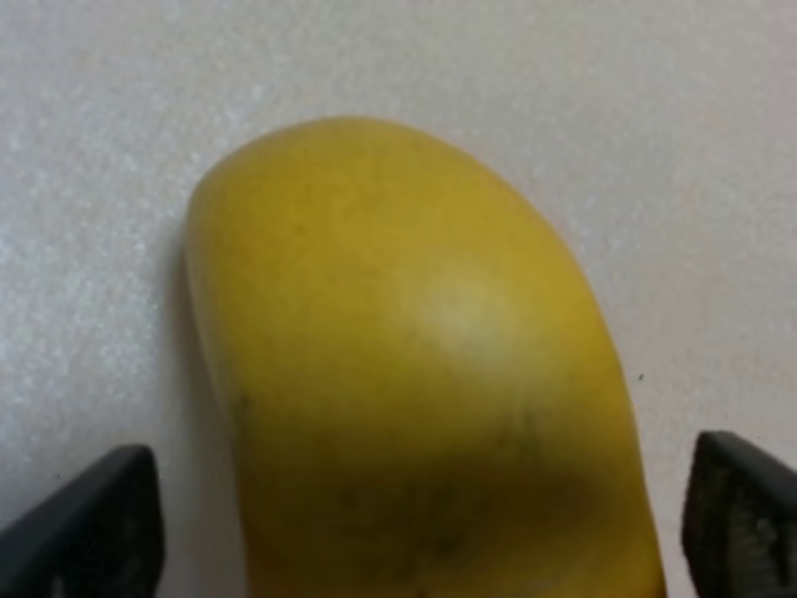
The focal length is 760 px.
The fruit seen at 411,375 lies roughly 40 millimeters from the fingertips.
